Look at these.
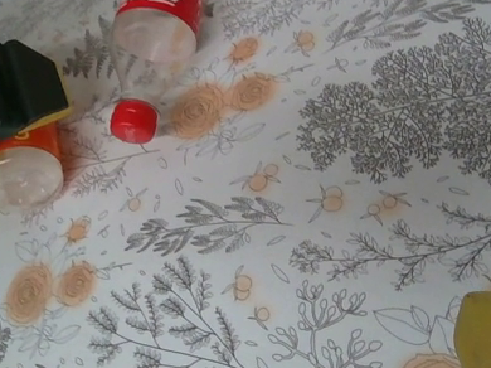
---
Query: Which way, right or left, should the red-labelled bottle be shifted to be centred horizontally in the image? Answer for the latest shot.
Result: Right.
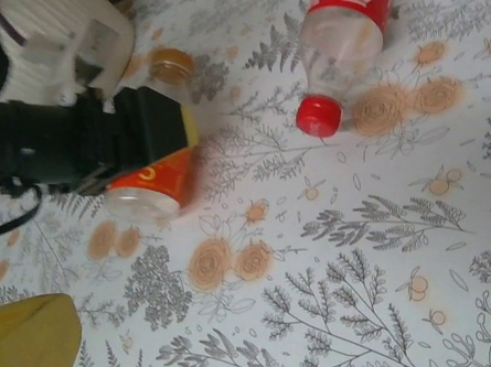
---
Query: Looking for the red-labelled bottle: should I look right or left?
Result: Right.
